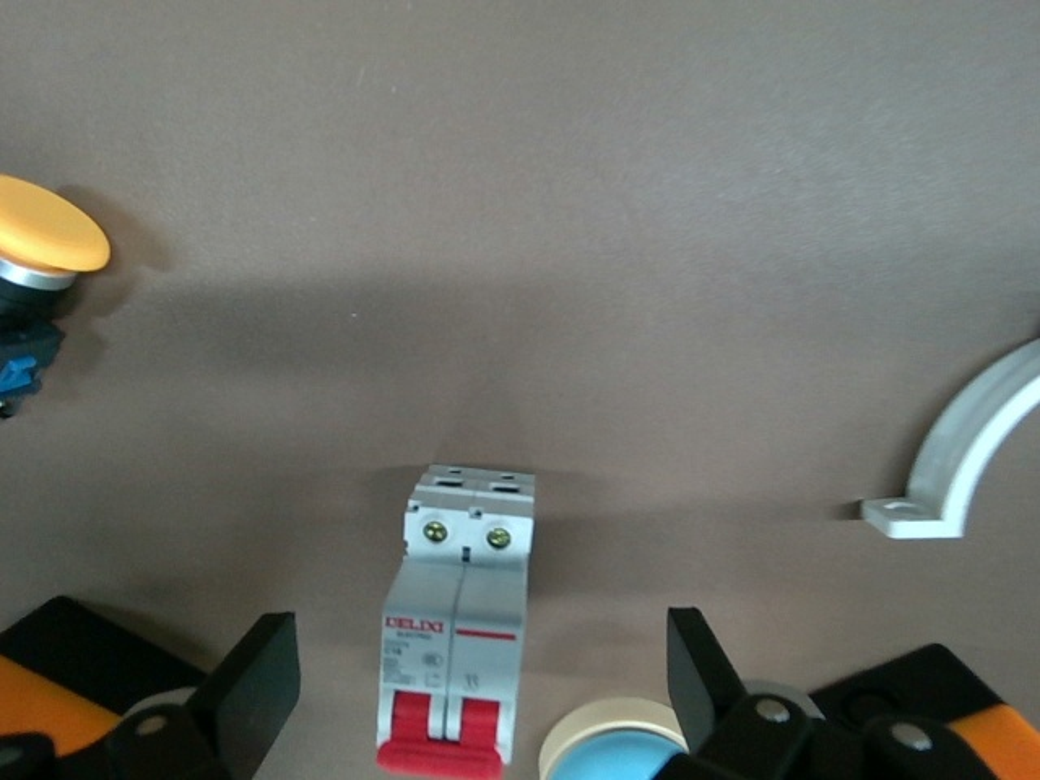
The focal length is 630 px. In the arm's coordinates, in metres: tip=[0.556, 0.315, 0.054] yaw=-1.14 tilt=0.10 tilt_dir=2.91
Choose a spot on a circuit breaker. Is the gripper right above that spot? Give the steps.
Circuit breaker: pixel (459, 626)
Where the gripper would land: (482, 621)
Gap right in the image ≈ -0.005 m
Gap up in the image ≈ 0.001 m
Image right, in the arm's axes = (cos(yaw), sin(yaw)) = (cos(-1.14), sin(-1.14)) = (0.418, -0.909)
Image up, in the arm's axes = (-sin(yaw), cos(yaw)) = (0.909, 0.418)
Move = gap right * image right + gap up * image up = -0.005 * (0.418, -0.909) + 0.001 * (0.909, 0.418) = (-0.001, 0.005) m
New position = tip + move = (0.556, 0.315) + (-0.001, 0.005) = (0.555, 0.320) m
Length of the move = sqrt((-0.001)^2 + 0.005^2) = 0.005 m
Lined up (within 0.02 m)? 0.005 < 0.02, so yes
